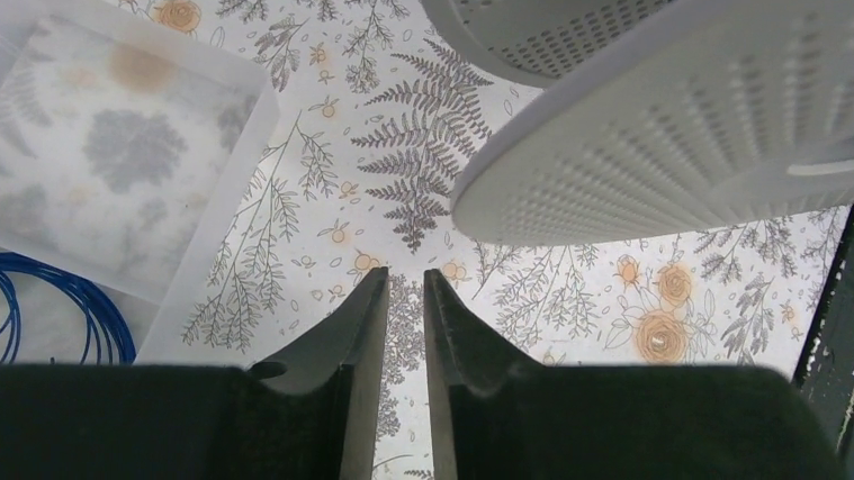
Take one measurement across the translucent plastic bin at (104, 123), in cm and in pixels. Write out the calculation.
True size ≈ 16.1 cm
Opposite edges: (30, 255), (131, 14)
Apparent size = √((131 - 30)² + (255 - 14)²) = 261 px
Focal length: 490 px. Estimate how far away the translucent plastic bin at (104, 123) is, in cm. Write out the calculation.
Distance from the camera = focal length × true size / apparent size = 490 × 16.1 / 261 = 30.2 cm
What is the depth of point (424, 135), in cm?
34.8
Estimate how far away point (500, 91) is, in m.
0.362
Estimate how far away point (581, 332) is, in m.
0.343
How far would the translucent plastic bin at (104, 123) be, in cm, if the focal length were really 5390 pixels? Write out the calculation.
Distance from the camera = focal length × true size / apparent size = 5390 × 16.1 / 261 = 332.5 cm
